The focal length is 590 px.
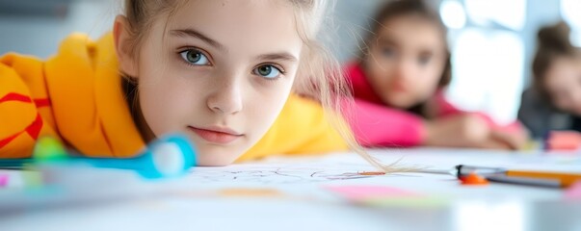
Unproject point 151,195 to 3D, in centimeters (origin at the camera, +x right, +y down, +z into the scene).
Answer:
(-8, 5, 33)

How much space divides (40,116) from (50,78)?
0.17 ft

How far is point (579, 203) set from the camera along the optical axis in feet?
1.15

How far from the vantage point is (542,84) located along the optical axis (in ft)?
5.57

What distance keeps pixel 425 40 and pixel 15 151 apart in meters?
1.02

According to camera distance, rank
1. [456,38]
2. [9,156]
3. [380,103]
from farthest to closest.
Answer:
[456,38] → [380,103] → [9,156]

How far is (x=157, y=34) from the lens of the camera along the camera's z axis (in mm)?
559

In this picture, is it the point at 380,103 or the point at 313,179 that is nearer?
the point at 313,179

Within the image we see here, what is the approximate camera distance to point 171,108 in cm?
55

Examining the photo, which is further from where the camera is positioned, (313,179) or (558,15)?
(558,15)

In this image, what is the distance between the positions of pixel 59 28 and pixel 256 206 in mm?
1422

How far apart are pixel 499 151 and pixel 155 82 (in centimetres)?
74

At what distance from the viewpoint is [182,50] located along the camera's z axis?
1.79 feet

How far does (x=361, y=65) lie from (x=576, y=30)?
1.12 metres

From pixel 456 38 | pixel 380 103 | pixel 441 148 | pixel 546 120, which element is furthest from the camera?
pixel 456 38

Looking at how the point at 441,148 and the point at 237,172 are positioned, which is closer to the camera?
the point at 237,172

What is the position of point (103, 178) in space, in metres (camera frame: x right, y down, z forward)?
(-0.10, 0.04, 0.33)

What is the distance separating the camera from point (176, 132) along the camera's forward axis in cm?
57

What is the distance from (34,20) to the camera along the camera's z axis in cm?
154

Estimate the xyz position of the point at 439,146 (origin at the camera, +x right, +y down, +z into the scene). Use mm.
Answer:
(311, 65, 1226)

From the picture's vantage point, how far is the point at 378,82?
1394 millimetres

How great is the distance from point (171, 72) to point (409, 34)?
3.01ft

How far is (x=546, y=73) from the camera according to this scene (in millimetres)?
1677
